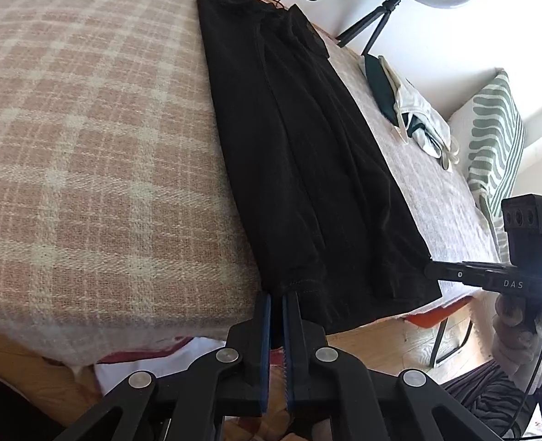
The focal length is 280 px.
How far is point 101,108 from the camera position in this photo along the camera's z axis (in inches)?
5.53

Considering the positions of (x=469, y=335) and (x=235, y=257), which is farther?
(x=469, y=335)

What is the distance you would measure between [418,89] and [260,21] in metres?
0.73

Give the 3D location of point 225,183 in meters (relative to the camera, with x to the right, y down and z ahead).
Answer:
(-0.028, -0.023, 0.169)

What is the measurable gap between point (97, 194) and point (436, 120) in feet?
2.10

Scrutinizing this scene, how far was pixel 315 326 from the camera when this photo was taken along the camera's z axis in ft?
0.31

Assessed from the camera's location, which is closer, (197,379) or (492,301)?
(197,379)

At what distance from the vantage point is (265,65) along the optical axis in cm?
25.8

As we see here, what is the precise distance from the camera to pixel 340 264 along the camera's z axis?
0.625ft

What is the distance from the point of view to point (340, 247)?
19.8 centimetres

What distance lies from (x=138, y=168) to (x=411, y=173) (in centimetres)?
37.8

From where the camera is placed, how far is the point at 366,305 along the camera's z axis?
187 mm

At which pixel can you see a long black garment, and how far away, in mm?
[308, 160], 223 mm

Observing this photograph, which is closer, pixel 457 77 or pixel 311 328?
pixel 311 328

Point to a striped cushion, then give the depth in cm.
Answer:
[497, 133], 71.5 cm

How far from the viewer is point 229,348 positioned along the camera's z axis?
0.08 meters

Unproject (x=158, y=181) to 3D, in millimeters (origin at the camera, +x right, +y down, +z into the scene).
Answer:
(-61, -21, 143)

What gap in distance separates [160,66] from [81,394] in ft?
1.44

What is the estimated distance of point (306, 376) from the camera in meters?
0.07
